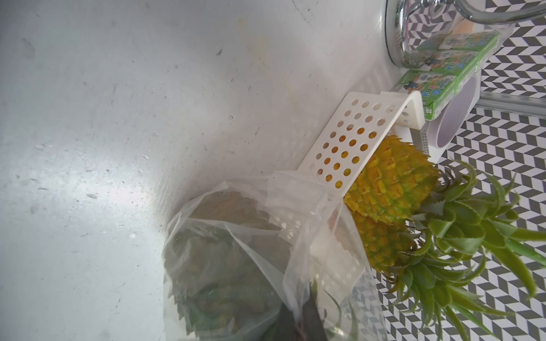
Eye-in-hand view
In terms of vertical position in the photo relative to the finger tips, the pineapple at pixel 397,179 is further up.
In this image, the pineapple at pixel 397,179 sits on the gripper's right.
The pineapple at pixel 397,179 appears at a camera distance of 20 centimeters.
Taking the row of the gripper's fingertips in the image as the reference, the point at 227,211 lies above it.
